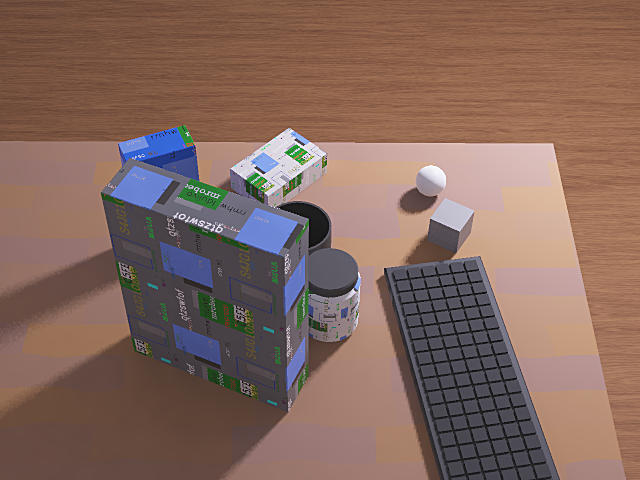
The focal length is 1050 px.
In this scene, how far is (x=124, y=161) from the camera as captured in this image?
1.28 meters

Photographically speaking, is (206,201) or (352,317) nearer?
(206,201)

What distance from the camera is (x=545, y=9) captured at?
9.063 ft

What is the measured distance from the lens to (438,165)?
59.66 inches

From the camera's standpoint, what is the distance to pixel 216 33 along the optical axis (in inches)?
105.60

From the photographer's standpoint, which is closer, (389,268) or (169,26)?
(389,268)

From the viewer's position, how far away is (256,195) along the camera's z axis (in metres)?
1.44

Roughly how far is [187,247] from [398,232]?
1.385 ft

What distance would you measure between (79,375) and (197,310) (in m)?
0.21

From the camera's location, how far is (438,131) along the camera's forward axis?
8.028ft

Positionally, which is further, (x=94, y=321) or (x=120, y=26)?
(x=120, y=26)

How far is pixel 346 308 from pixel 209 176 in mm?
350

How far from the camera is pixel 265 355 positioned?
46.02 inches

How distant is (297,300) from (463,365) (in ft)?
0.85

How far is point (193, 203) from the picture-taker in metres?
1.07

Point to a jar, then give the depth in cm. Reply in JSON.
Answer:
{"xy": [333, 294], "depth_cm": 123.3}

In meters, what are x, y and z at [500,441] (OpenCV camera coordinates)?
(0.206, 0.230, 1.196)

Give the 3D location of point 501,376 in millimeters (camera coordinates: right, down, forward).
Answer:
(218, 164, 1258)
